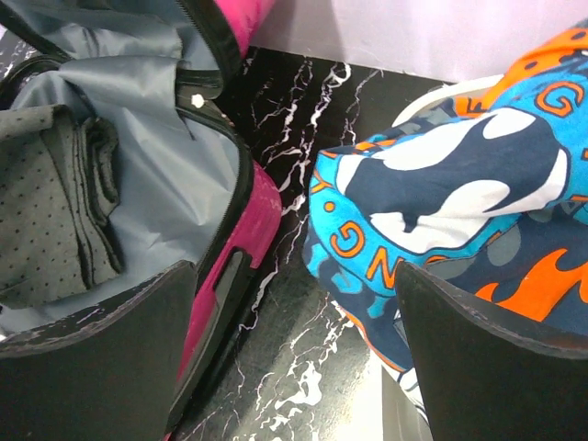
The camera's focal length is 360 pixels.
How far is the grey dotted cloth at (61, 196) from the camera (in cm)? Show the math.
True size ~ 23.5 cm
Edges: (61, 106), (61, 298)
Size in the image = 298 - 106 = 192 px
Depth = focal length * true size / size in the image = 360 * 23.5 / 192 = 44.1 cm
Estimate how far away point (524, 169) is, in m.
0.153
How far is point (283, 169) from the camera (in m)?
0.428
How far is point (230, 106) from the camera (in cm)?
48.0
